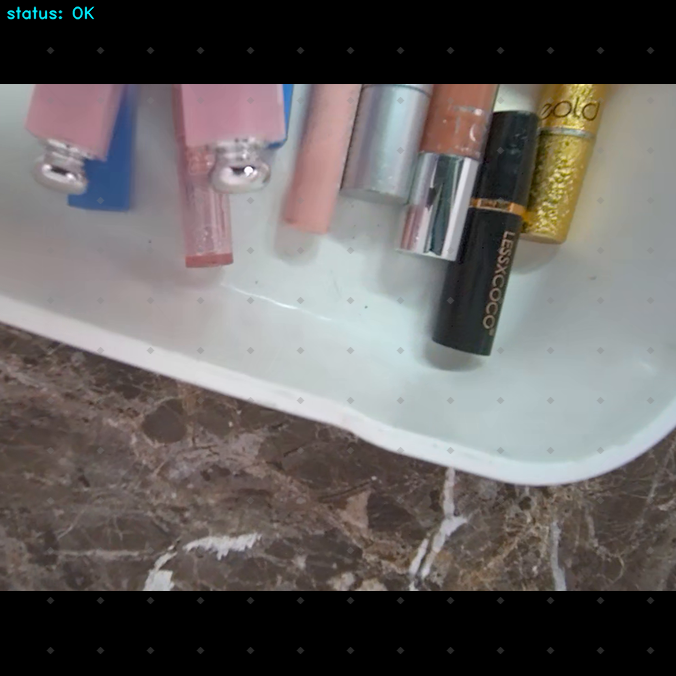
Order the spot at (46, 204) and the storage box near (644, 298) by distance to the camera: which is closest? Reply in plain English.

the spot at (46, 204)

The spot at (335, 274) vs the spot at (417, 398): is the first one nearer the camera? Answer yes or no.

no

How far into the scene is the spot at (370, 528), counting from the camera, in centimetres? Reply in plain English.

Somewhere near 20.6 cm.

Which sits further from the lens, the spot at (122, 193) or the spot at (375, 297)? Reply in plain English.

The spot at (375, 297) is further away.

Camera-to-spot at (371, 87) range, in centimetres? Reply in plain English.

15.0 cm from the camera.

